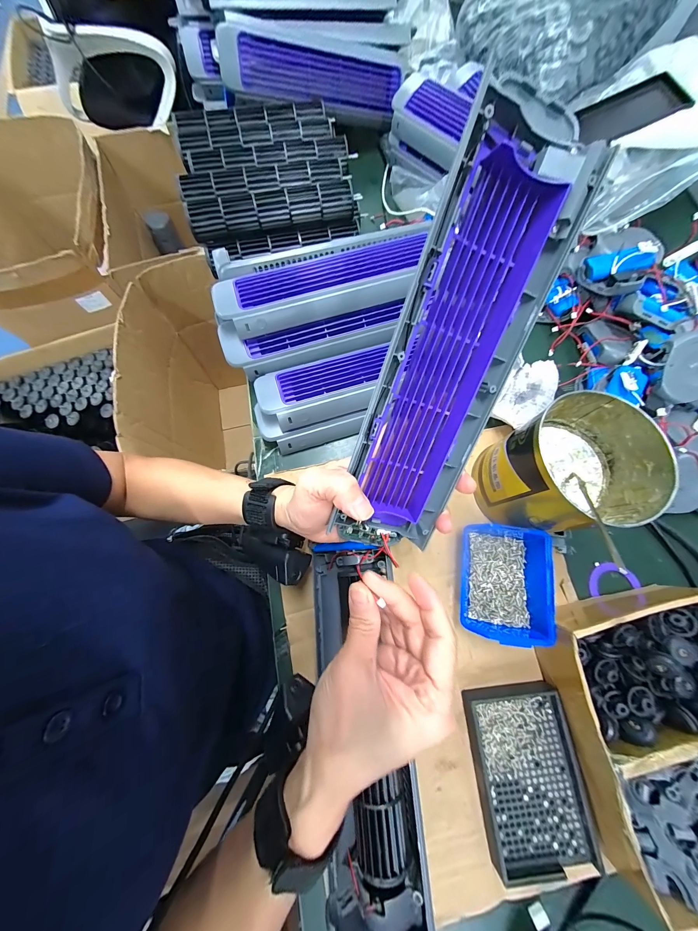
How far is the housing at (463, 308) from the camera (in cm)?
20.0
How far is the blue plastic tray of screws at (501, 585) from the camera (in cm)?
31.5
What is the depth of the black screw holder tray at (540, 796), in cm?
28.4
